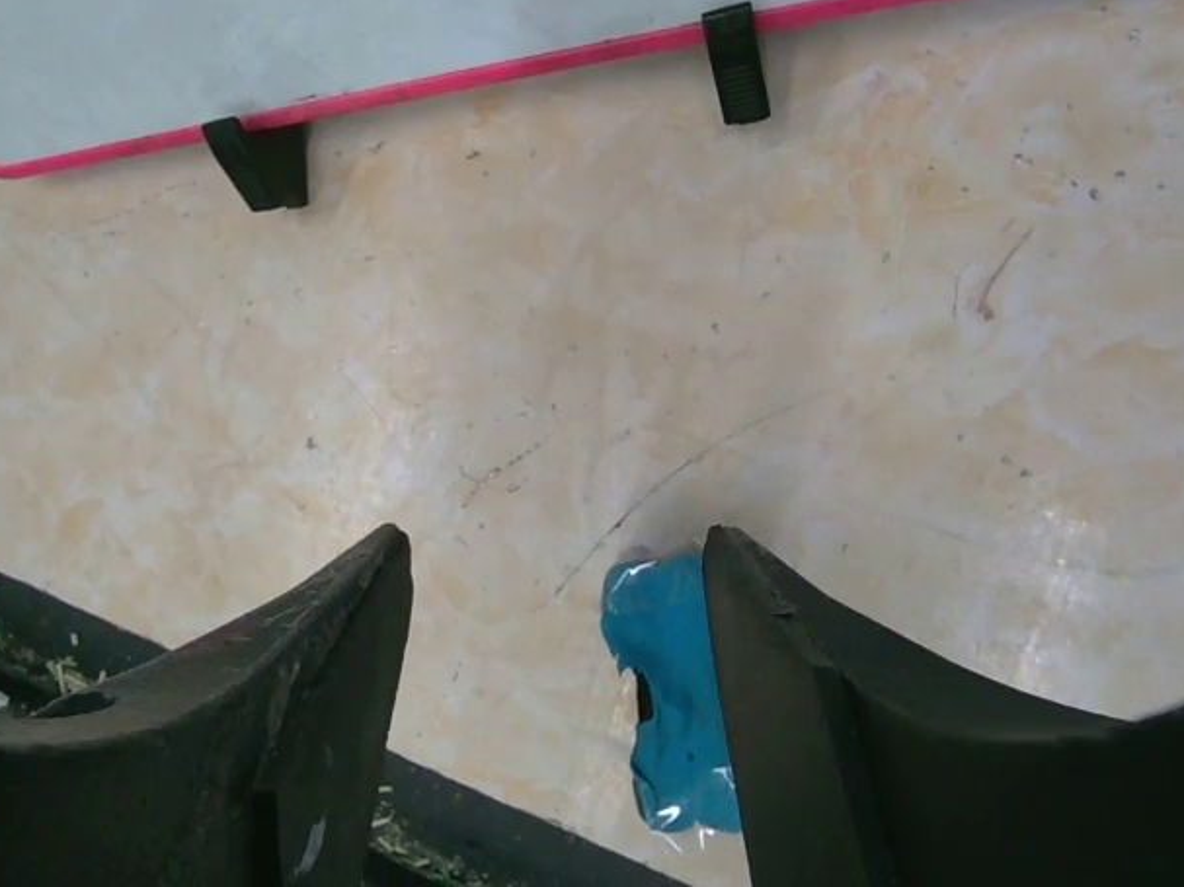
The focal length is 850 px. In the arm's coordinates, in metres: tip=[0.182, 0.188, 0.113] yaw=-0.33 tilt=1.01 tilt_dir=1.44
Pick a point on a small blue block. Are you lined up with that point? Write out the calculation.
Small blue block: at (670, 702)
Going straight down, the gripper lands at: (669, 531)
Offset right in the image ≈ 0.004 m
Offset up in the image ≈ -0.045 m
Image right, in the arm's axes = (cos(yaw), sin(yaw)) = (cos(-0.33), sin(-0.33)) = (0.946, -0.324)
Image up, in the arm's axes = (-sin(yaw), cos(yaw)) = (0.324, 0.946)
Move = offset right × image right + offset up × image up = 0.004 × (0.946, -0.324) + (-0.045) × (0.324, 0.946) = (-0.011, -0.044) m
Goal = tip + move = (0.182, 0.188) + (-0.011, -0.044) = (0.171, 0.144) m
Distance to move = √((-0.011)² + (-0.044)²) = 0.045 m
Lined up (within 0.02 m)? 0.045 ≥ 0.02, so no
